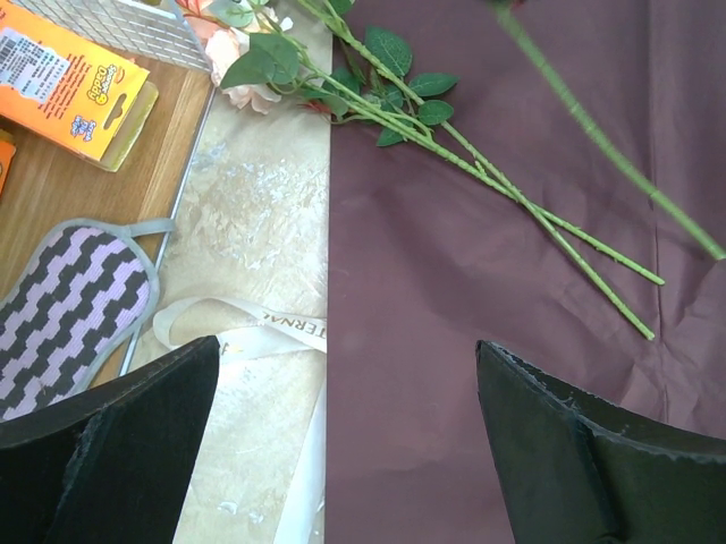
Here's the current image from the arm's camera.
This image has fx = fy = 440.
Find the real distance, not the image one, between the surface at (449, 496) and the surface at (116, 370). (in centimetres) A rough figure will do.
27
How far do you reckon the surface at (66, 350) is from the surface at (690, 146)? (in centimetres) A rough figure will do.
52
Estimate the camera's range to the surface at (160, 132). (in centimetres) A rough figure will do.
34
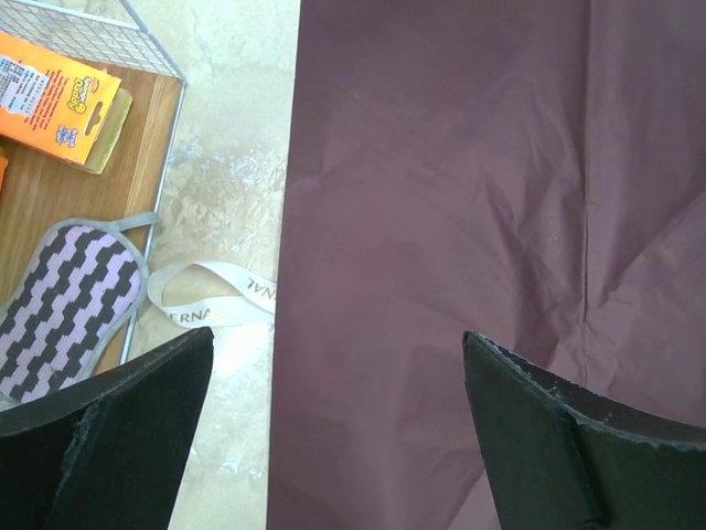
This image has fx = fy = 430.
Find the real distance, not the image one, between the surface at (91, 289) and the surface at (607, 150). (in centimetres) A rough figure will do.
46
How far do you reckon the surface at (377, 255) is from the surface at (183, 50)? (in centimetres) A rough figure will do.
25
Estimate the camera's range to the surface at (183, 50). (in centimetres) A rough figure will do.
38
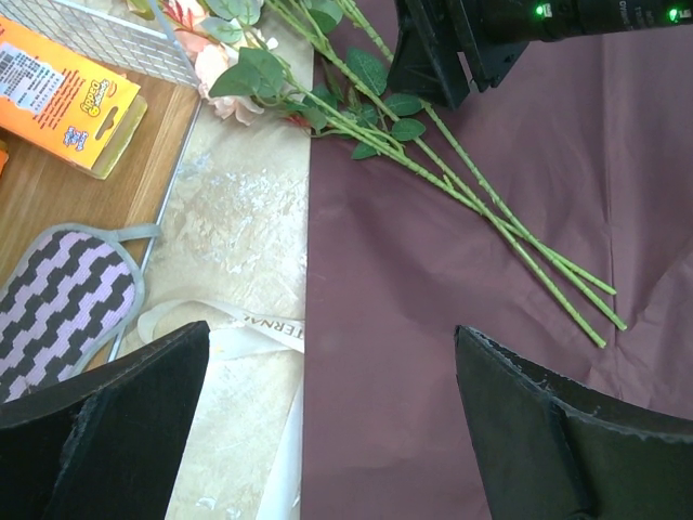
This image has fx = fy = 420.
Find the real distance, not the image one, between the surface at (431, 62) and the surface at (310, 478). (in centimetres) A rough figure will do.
31
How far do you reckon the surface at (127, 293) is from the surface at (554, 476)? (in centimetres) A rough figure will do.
31
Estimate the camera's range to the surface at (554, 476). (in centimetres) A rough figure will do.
8
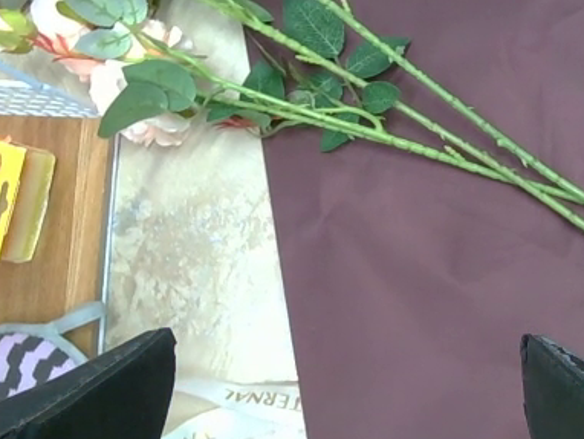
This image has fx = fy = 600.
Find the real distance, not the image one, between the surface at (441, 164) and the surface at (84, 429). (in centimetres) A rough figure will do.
29
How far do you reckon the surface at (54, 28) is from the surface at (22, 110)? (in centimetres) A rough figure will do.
8
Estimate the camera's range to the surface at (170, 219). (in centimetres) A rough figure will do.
41
